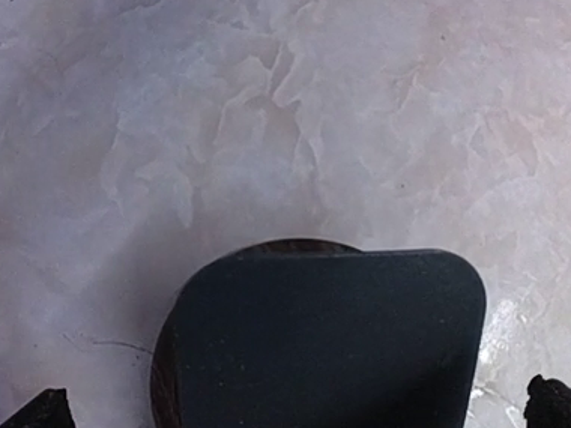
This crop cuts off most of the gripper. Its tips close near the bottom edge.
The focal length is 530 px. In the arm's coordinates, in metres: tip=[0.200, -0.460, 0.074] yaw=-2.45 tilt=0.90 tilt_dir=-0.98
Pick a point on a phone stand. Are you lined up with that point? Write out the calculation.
Phone stand: at (323, 352)
Going straight down, the gripper lands at: (293, 418)
Error right in the picture ≈ 0.006 m
Error up in the picture ≈ 0.015 m
Picture right, in the arm's axes = (cos(yaw), sin(yaw)) = (cos(-2.45), sin(-2.45)) = (-0.770, -0.638)
Picture up, in the arm's axes = (-sin(yaw), cos(yaw)) = (0.638, -0.770)
Move = error right × picture right + error up × picture up = 0.006 × (-0.770, -0.638) + 0.015 × (0.638, -0.770) = (0.005, -0.015) m
New position = tip + move = (0.200, -0.460) + (0.005, -0.015) = (0.205, -0.475) m
Distance to move = √(0.005² + (-0.015)²) = 0.016 m
Lined up (within 0.02 m)? 0.016 < 0.02, so yes
